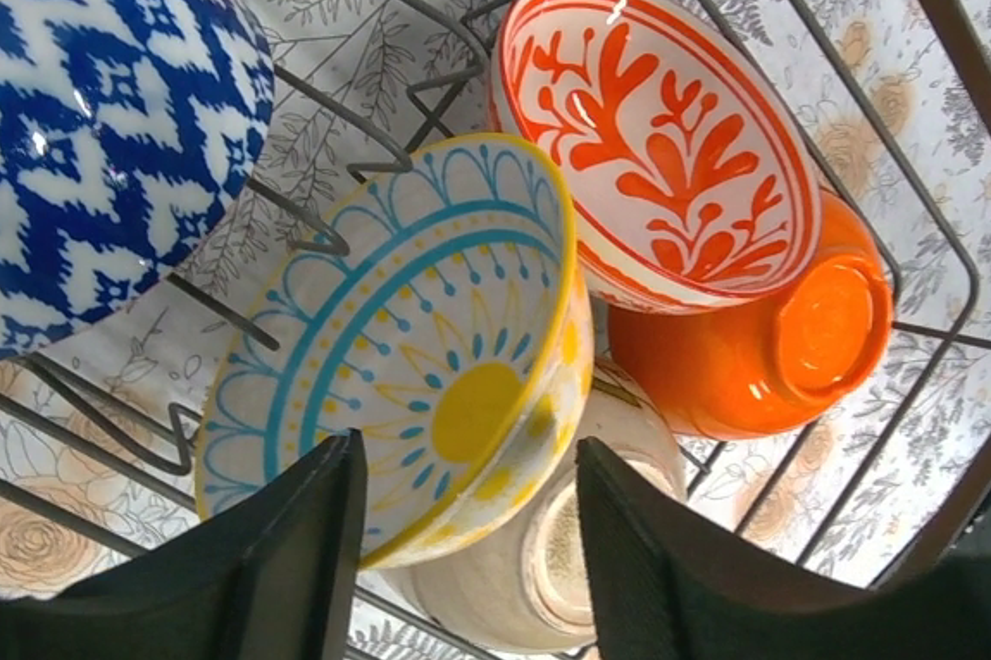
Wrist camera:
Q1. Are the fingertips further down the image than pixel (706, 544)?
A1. no

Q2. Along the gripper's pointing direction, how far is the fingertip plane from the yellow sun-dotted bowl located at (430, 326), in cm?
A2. 5.4 cm

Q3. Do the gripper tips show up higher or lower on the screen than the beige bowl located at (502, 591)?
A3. higher

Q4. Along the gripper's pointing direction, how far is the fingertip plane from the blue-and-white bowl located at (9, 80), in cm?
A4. 2.4 cm

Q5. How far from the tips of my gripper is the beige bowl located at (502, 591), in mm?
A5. 88 mm

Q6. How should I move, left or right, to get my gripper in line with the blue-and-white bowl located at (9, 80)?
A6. left

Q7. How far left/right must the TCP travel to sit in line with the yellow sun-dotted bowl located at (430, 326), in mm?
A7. left 11 mm

